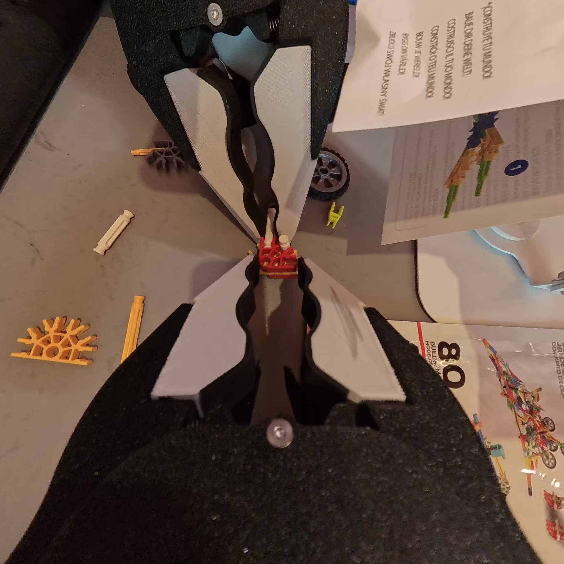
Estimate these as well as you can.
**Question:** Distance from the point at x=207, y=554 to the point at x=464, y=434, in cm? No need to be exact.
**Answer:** 6 centimetres

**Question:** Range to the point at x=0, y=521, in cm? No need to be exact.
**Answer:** 12 centimetres

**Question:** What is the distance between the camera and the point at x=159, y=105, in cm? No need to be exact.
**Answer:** 11 centimetres

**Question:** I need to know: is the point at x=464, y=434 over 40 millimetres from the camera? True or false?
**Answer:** true

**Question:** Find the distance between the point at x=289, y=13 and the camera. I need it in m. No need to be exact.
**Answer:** 0.08 metres

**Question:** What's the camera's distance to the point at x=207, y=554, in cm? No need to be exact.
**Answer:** 4 centimetres

